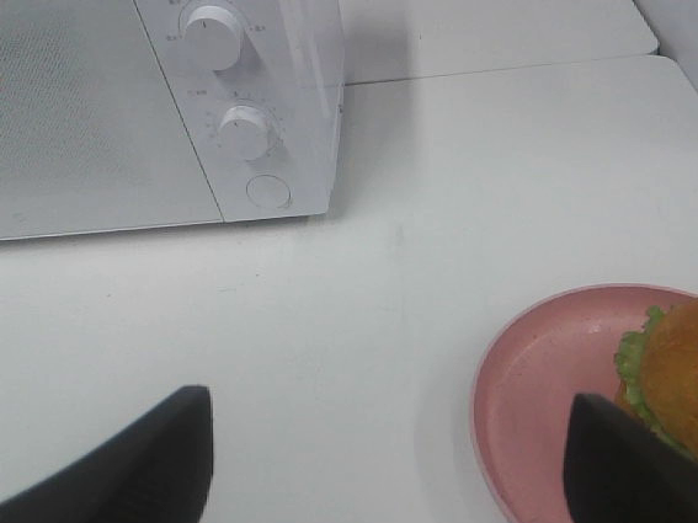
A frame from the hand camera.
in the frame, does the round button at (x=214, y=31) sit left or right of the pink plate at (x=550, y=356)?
Left.
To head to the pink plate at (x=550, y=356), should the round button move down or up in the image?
Down.
